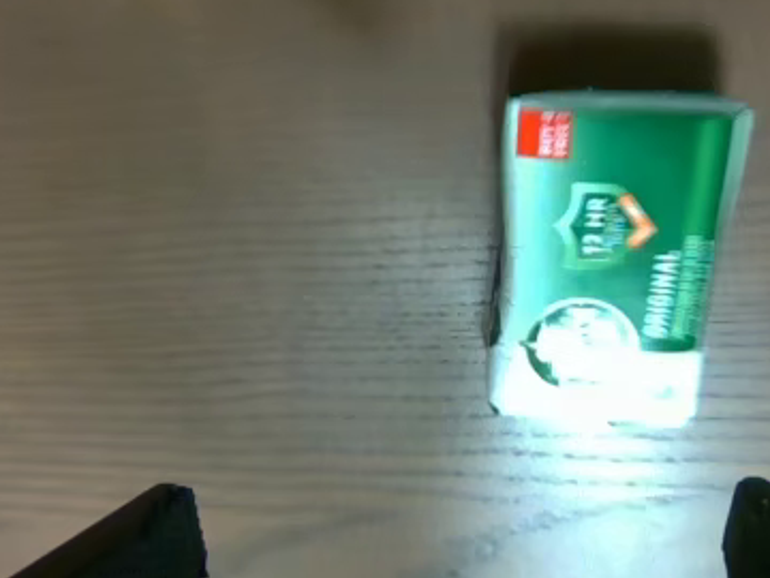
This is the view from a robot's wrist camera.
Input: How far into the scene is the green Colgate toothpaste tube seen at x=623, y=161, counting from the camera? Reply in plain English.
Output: In this image, the depth of the green Colgate toothpaste tube seen at x=623, y=161 is roughly 161 mm.
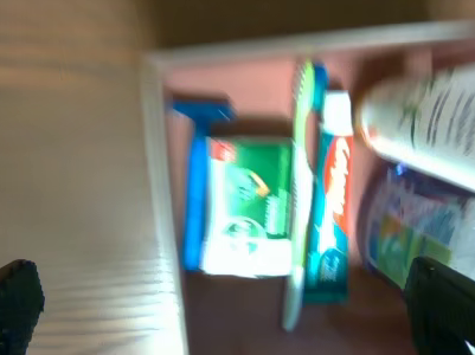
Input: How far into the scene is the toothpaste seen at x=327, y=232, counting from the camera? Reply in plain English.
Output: In this image, the depth of the toothpaste seen at x=327, y=232 is roughly 267 mm.
